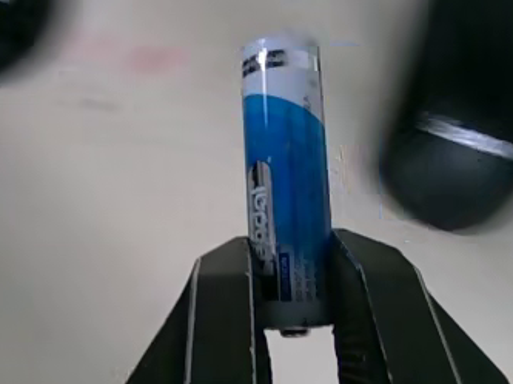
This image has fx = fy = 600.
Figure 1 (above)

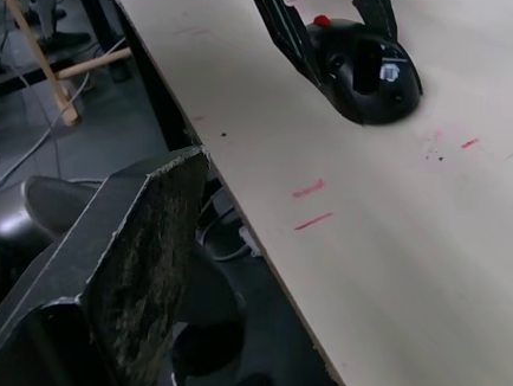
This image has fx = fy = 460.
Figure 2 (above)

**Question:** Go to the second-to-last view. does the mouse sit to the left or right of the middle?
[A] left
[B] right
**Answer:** B

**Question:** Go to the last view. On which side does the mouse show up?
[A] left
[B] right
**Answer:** B

